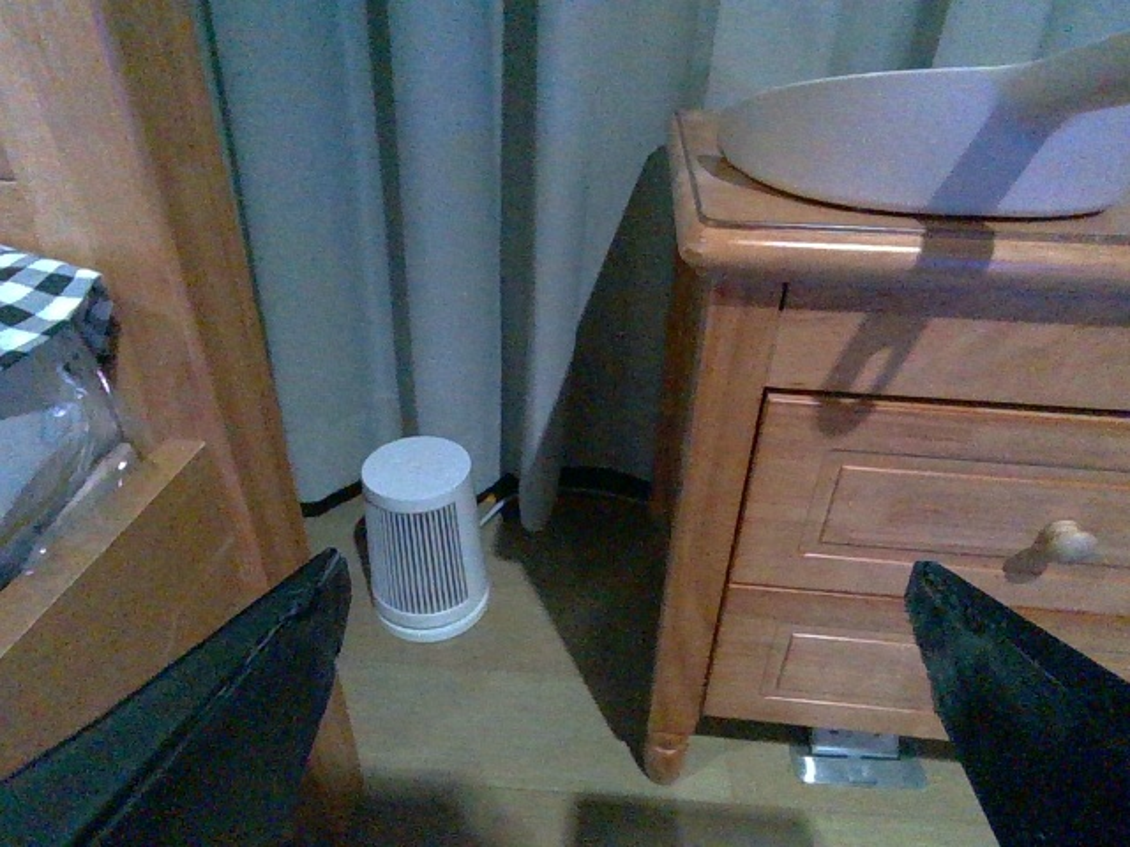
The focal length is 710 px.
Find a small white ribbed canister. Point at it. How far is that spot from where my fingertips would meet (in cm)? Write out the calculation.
Where the fingertips would meet: pixel (625, 581), depth ~ 10.2 cm
Small white ribbed canister: pixel (424, 539), depth ~ 73.2 cm
Forward = object depth - fingertip depth = 73.2 - 10.2 = 63.0 cm
Right of the fingertips ~ -15.3 cm
Down from the fingertips ~ 8.9 cm
Total distance = sqrt(forward**2 + right**2 + down**2) = sqrt(63.0**2 + (-15.3)**2 + 8.9**2) = 65.4 cm
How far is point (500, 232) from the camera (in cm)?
74.3
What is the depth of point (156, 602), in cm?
32.6
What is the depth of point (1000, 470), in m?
0.406
